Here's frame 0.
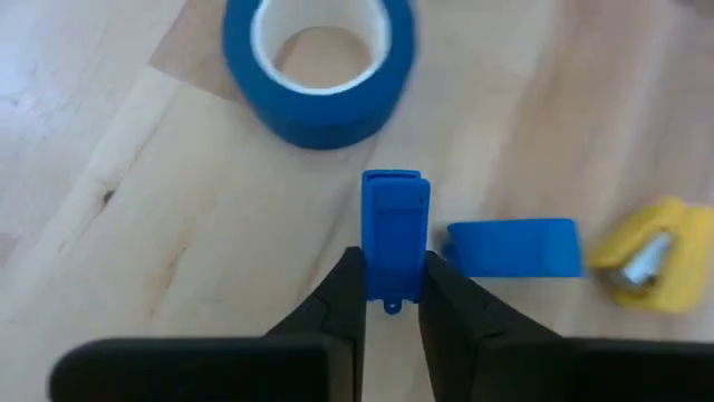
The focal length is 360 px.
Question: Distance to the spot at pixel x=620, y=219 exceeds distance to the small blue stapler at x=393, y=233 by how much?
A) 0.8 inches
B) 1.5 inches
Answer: B

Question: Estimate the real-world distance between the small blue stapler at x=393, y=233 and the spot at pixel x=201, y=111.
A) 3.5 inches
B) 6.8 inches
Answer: A

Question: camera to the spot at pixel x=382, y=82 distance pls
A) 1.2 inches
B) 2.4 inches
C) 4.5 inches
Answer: C

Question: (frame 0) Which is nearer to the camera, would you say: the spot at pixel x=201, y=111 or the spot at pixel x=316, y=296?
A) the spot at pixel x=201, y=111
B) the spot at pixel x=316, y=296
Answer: B

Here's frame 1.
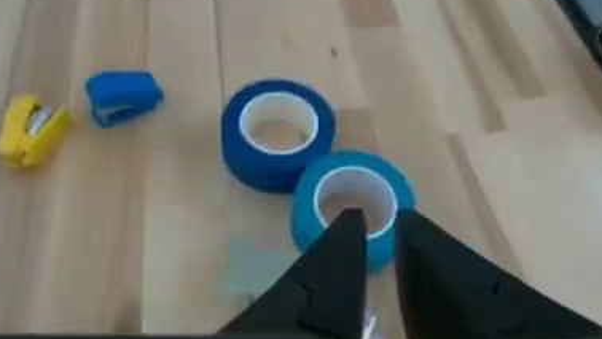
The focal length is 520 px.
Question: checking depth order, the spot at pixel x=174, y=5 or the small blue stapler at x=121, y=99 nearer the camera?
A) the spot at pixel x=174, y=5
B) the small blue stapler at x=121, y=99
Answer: B

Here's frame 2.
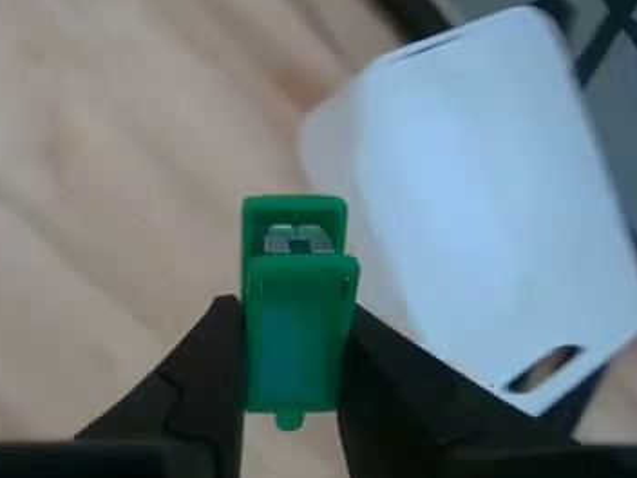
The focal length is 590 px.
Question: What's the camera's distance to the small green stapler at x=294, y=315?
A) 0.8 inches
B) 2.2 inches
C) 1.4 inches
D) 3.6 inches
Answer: D

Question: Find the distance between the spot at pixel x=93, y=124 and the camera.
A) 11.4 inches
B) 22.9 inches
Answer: A

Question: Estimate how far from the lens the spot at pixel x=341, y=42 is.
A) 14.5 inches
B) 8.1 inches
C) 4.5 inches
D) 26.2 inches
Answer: A

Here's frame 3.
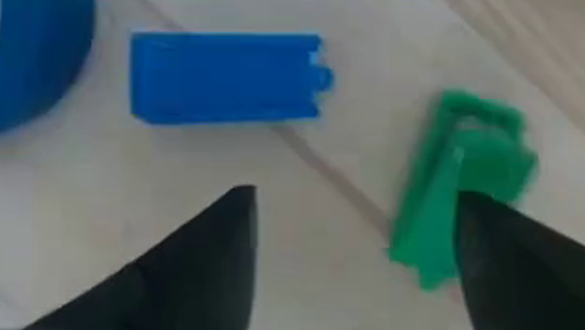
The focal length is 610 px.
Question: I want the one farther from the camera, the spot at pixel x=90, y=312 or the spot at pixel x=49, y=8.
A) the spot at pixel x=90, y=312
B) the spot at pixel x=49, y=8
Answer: B

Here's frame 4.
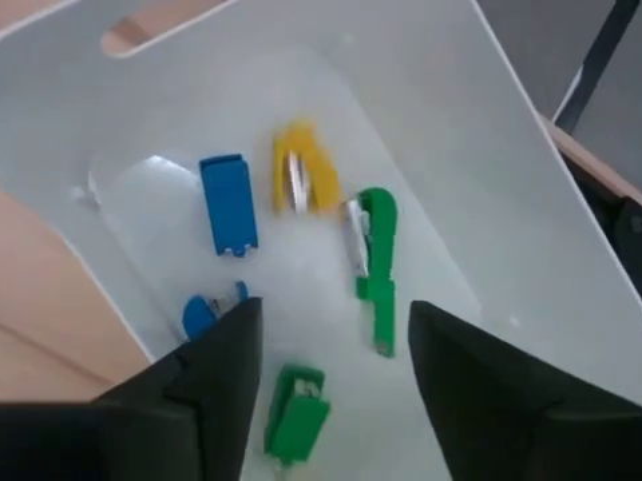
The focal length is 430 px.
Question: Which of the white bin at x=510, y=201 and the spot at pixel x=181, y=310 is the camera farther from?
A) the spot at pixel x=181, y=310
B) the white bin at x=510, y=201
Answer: A

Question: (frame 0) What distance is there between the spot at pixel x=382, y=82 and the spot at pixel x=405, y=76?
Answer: 0.3 inches

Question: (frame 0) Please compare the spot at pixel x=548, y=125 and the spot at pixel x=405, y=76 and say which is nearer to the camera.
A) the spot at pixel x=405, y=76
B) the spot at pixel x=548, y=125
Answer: A

